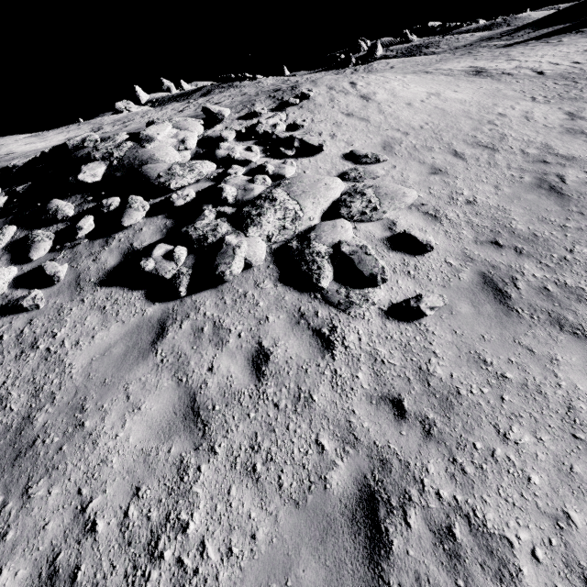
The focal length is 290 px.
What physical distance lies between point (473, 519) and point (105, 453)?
4342 mm

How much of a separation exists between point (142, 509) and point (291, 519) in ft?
5.62

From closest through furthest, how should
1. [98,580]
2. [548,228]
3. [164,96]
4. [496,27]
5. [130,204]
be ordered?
1. [98,580]
2. [548,228]
3. [130,204]
4. [164,96]
5. [496,27]

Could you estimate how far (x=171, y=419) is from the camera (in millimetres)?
4043

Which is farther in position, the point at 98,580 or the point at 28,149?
the point at 28,149

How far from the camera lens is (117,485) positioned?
3.55 m

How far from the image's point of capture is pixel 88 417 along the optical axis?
13.7 feet

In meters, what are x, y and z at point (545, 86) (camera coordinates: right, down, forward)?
(11.52, -9.46, 13.43)

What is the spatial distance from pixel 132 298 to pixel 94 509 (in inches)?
136

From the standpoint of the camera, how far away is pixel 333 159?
8.59 meters

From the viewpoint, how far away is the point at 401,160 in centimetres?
842

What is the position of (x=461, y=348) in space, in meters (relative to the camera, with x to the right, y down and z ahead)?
(2.48, 0.82, 4.33)

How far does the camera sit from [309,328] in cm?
479

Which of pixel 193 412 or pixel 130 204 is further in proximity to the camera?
pixel 130 204

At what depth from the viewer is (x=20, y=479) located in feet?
12.3

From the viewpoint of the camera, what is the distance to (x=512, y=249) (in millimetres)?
5664

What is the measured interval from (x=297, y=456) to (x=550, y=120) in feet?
43.6

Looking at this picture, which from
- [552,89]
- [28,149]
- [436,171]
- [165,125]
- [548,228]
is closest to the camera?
[548,228]

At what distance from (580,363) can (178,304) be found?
625cm

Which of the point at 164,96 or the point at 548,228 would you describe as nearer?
the point at 548,228

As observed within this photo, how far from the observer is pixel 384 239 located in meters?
6.14

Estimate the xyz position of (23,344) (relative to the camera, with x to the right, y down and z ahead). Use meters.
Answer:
(-4.85, 0.91, 5.27)

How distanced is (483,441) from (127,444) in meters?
4.45
